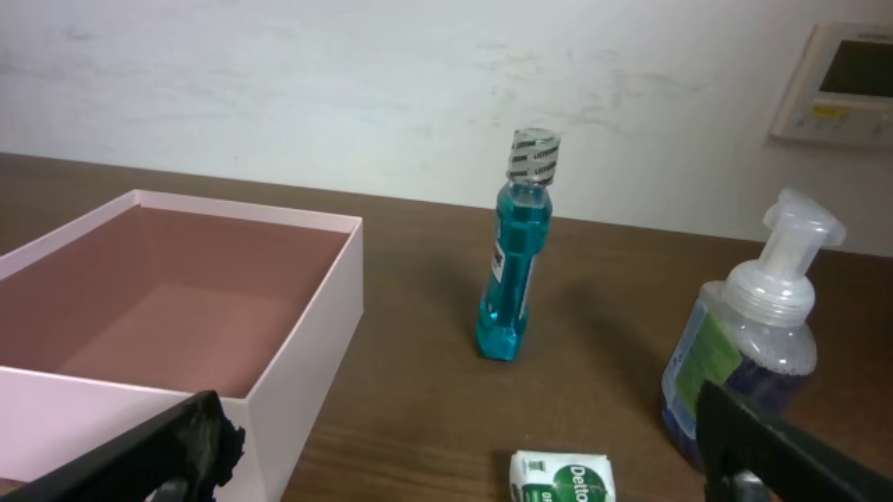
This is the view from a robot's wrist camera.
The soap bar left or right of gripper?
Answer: right
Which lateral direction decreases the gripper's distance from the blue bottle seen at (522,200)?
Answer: right
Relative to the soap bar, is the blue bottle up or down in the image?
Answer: up
